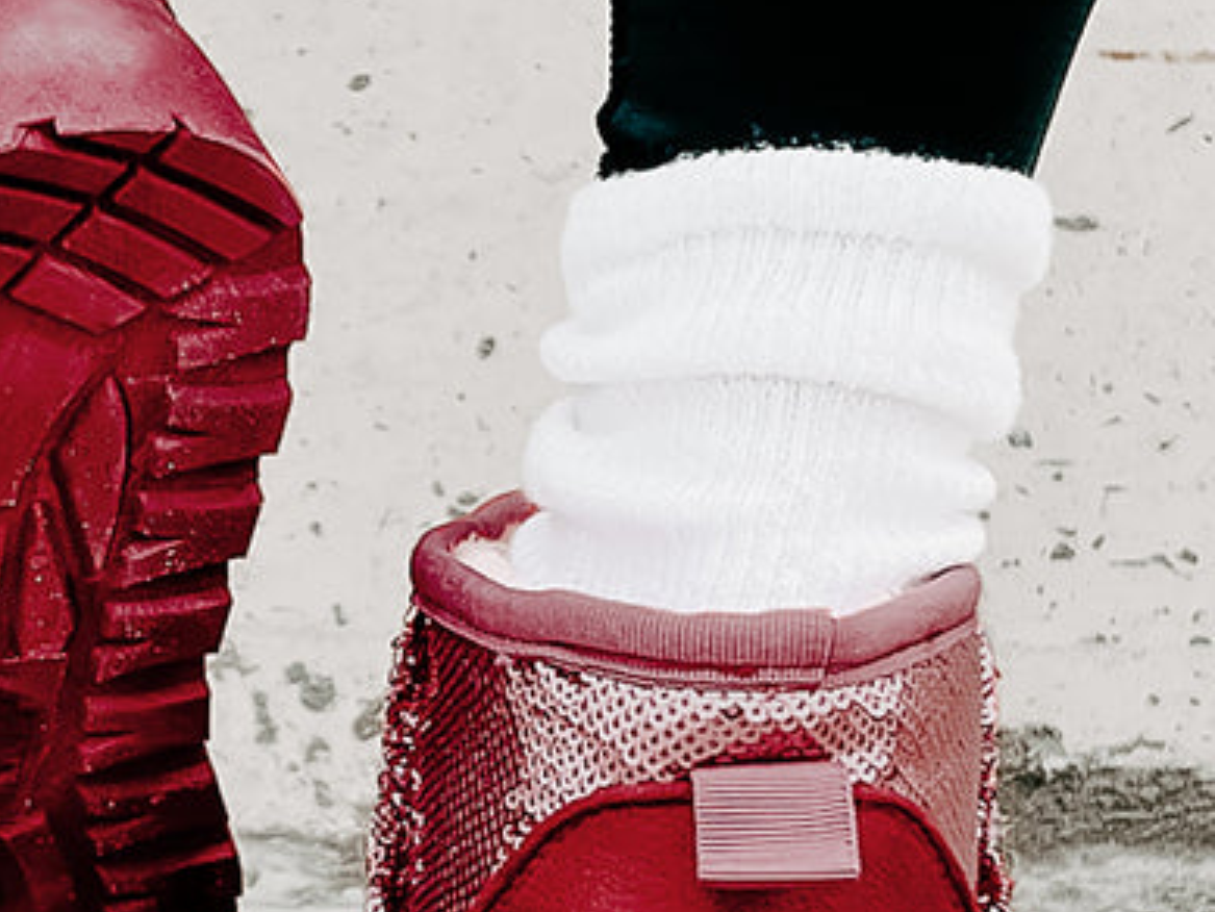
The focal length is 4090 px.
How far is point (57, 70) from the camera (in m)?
0.60
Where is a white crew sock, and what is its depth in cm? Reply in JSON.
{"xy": [776, 379], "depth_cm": 61.6}
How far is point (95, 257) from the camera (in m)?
0.61
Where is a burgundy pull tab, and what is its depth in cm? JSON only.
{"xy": [773, 822], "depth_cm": 59.9}
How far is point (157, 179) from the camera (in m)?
0.61
